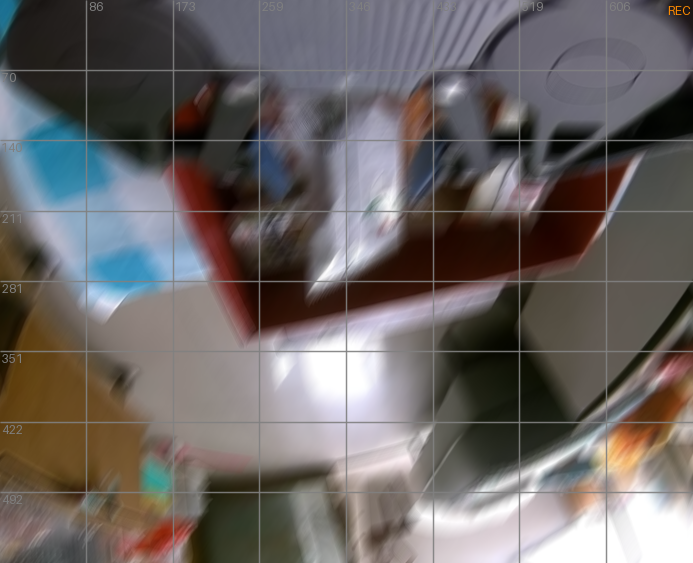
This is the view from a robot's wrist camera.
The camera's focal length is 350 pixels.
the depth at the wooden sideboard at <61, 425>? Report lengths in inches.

It's 14.5 inches away.

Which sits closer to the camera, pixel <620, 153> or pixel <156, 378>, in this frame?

Pixel <620, 153>.

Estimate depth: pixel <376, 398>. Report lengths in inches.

Around 42.8 inches.

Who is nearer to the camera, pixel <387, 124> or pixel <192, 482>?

Pixel <387, 124> is in front.

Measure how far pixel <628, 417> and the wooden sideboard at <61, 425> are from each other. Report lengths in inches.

I'd say 53.9 inches.

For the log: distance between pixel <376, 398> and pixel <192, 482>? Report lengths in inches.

It's about 33.4 inches.

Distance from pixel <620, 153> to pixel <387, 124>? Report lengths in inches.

It's about 4.0 inches.

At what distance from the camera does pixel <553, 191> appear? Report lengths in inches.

Maybe 10.3 inches.

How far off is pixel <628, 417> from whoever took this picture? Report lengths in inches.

Maybe 30.0 inches.

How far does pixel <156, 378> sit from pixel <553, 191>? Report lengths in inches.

About 34.1 inches apart.

